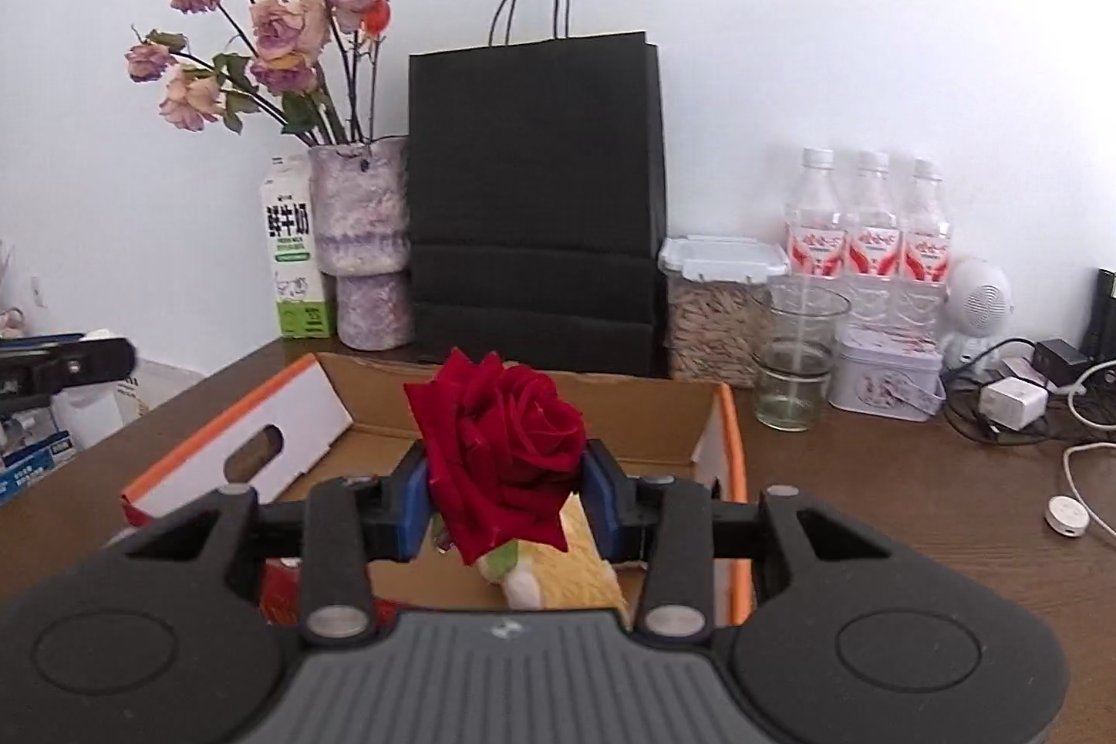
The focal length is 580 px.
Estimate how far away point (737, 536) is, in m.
0.089
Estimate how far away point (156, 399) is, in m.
1.086
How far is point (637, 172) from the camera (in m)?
0.481
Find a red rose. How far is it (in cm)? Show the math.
Pixel: (504, 448)
Edges: (429, 469), (585, 432)
Size in pixels = √((585 - 429)² + (469 - 432)²) = 160 px
Real size ≈ 3.6 cm
Distance = focal length · real size / size in pixels = 580 · 3.6 / 160 = 13.1 cm
